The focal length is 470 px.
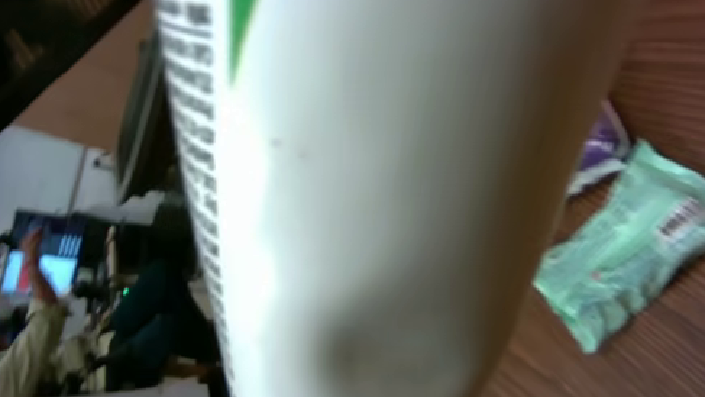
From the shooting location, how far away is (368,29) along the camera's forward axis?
1.68 inches

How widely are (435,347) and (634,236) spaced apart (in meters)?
0.288

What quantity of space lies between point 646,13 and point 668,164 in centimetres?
12.9

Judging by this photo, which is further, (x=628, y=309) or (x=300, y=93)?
(x=628, y=309)

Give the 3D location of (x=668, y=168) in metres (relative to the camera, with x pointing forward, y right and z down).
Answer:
(0.297, 0.197, -0.018)

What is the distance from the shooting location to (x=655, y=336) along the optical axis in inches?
11.70

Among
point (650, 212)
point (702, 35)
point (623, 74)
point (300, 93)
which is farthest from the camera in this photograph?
point (623, 74)

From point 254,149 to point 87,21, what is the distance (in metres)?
0.175

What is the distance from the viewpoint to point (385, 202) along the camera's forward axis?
0.161 ft

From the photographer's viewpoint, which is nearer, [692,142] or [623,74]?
[692,142]

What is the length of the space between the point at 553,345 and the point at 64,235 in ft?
9.314

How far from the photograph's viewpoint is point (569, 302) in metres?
0.317

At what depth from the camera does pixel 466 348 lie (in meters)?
0.060

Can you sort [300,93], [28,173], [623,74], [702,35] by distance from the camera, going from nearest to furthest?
[300,93], [702,35], [623,74], [28,173]

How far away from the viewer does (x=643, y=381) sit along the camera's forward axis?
0.972 feet

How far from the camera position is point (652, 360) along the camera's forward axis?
11.63 inches

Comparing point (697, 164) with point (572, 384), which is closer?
point (697, 164)

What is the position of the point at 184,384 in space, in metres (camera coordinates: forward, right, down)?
(0.445, -0.163, 0.180)

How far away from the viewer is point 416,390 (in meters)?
0.060

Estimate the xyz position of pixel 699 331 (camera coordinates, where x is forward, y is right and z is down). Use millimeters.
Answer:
(279, 205, 78)

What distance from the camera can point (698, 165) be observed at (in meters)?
0.301

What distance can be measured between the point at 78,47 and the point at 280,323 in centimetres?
17.7
